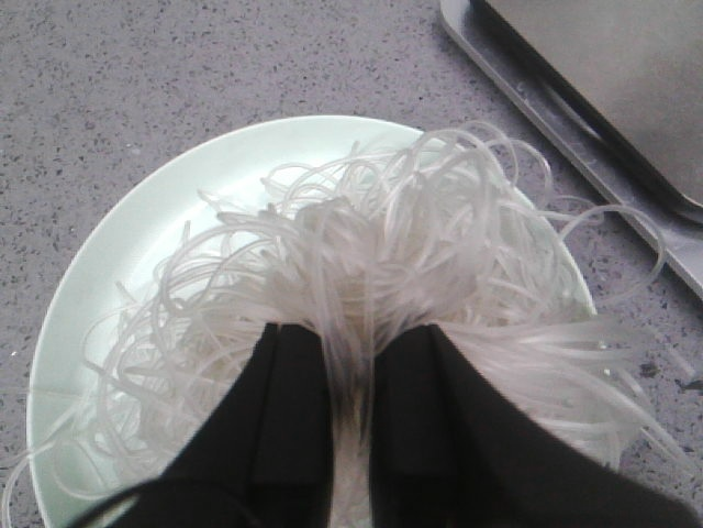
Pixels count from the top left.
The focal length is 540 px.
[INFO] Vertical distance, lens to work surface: 19.3 centimetres
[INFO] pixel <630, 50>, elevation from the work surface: 3.6 centimetres
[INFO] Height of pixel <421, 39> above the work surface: 0.0 centimetres
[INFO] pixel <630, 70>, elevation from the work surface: 3.6 centimetres
